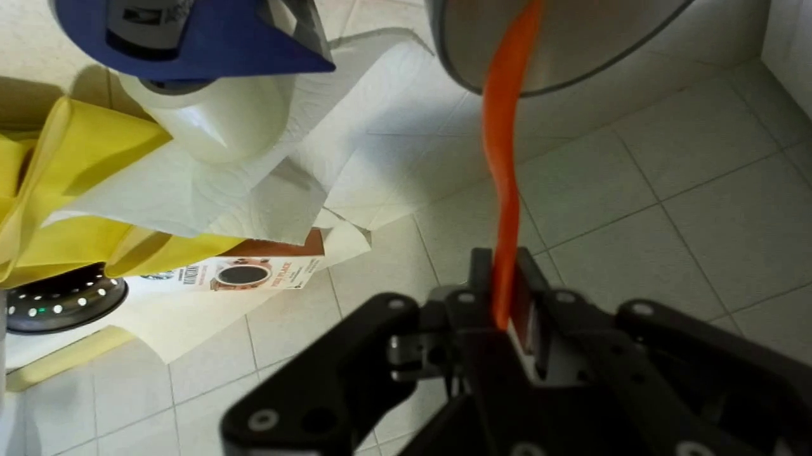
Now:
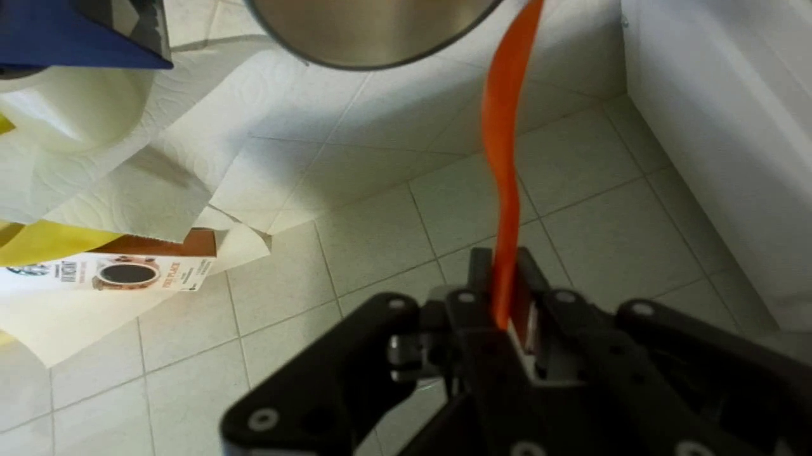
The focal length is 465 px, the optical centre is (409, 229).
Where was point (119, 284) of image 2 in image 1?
[233, 285]
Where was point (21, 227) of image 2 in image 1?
[169, 237]
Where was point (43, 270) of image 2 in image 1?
[169, 274]
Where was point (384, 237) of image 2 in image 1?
[487, 229]
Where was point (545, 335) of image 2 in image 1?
on the gripper
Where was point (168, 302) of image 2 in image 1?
[273, 300]
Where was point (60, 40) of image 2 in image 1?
[237, 51]
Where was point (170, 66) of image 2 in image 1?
[332, 68]
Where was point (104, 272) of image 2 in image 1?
[222, 274]
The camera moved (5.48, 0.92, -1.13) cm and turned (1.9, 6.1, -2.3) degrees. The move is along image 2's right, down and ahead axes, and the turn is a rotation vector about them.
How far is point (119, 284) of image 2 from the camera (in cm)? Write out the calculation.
In image 1: (233, 285)
Lens distortion: small
Without the rotation = (233, 285) rotated by (-1.9, -6.1, 2.3) degrees = (170, 295)
Disparity in x = 170 - 119 = 51 px
Pixels from centre = 170 - 409 = -239 px
Depth = (focal length * move right - pixels from centre * move ahead) / disparity = (465 * 5.48 - (-239) * (-1.13)) / 51 = (2548.2 - 270.07) / 51 = 2278.13 / 51 = 44.7 cm
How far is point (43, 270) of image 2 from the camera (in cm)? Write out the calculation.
In image 1: (169, 274)
Lens distortion: small
Without the rotation = (169, 274) rotated by (-1.9, -6.1, 2.3) degrees = (99, 282)
Disparity in x = 99 - 43 = 56 px
Pixels from centre = 99 - 409 = -310 px
Depth = (focal length * move right - pixels from centre * move ahead) / disparity = (465 * 5.48 - (-310) * (-1.13)) / 56 = (2548.2 - 350.3) / 56 = 2197.9 / 56 = 39.2 cm
